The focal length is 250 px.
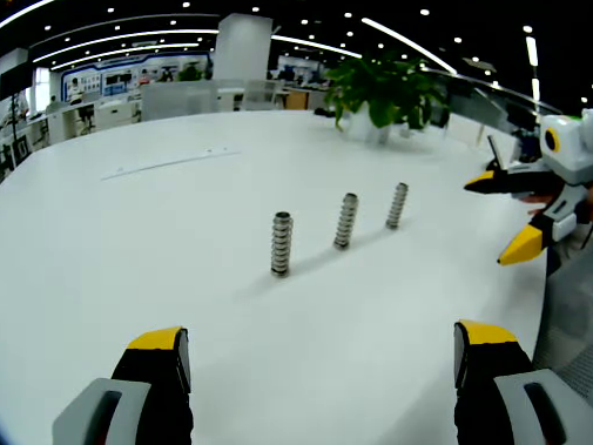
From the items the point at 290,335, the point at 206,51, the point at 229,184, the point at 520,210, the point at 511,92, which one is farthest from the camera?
the point at 206,51

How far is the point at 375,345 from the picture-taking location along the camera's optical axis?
0.159 metres

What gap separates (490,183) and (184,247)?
14.78 inches

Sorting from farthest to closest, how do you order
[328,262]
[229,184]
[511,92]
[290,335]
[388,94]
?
[511,92] → [388,94] → [229,184] → [328,262] → [290,335]

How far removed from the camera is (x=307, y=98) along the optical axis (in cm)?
420.0

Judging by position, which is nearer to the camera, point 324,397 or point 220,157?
point 324,397

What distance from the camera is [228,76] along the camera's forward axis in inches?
191.61

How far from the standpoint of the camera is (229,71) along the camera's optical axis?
4.808 m

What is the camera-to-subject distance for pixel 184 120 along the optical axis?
82.3 centimetres

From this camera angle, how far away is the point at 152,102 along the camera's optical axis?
1.059m

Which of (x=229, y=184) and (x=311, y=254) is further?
(x=229, y=184)

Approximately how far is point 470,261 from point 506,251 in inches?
3.55

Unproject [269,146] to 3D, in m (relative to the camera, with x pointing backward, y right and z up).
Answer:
(-0.566, -0.066, 0.180)

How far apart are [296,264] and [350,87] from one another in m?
0.634

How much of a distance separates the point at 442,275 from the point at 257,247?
0.195 m

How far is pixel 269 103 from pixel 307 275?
3213 millimetres

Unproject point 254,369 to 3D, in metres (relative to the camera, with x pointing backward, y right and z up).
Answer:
(-0.139, -0.029, -0.095)

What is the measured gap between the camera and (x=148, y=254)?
0.218 metres

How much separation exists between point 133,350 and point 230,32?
20.783ft

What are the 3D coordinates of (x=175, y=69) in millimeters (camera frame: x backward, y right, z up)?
(-5393, -3506, 4204)

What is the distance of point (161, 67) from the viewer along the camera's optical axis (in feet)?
17.113

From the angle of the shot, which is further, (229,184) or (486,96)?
(486,96)

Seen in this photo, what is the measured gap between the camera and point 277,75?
5.851 m
